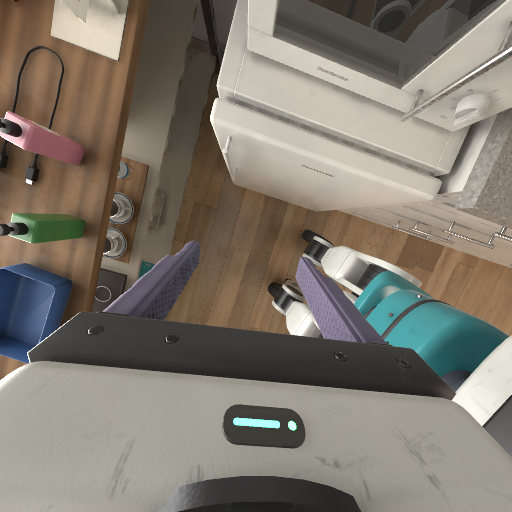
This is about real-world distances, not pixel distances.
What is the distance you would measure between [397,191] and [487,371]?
1.357 feet

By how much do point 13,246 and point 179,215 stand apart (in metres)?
0.83

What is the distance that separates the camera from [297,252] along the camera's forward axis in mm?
1350

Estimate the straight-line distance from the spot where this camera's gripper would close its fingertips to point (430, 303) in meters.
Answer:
0.30

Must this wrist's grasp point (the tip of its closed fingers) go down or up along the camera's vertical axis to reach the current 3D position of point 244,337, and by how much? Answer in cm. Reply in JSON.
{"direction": "down", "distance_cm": 2.5}

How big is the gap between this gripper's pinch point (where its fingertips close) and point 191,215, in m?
1.17

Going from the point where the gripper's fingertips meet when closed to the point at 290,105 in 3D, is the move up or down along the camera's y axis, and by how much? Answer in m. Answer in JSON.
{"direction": "up", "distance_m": 0.317}

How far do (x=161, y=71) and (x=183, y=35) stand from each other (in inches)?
5.51

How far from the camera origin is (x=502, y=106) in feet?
1.11

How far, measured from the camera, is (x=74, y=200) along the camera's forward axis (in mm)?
462

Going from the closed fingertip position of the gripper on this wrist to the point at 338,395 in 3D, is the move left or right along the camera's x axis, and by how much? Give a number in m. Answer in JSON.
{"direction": "right", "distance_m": 0.030}

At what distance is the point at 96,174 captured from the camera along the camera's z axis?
454 millimetres

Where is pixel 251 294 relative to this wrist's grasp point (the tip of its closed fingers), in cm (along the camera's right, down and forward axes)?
(-2.4, 25.9, 118.0)

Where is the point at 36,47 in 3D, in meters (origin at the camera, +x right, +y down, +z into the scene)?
(-0.436, -0.415, 0.404)

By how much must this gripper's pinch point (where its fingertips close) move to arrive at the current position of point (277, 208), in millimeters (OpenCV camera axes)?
(143, -307, 1084)

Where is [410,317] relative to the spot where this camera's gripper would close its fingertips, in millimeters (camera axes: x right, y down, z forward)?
(239, 88, 98)

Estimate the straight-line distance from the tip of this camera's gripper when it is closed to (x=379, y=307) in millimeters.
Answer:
289

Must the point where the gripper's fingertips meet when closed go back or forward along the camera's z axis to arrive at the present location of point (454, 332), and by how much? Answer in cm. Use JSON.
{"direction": "forward", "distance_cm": 5.3}

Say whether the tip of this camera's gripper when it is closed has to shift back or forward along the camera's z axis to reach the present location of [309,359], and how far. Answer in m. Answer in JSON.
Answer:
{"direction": "back", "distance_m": 0.140}

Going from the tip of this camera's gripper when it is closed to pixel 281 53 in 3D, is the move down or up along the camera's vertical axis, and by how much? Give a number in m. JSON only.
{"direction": "up", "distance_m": 0.375}
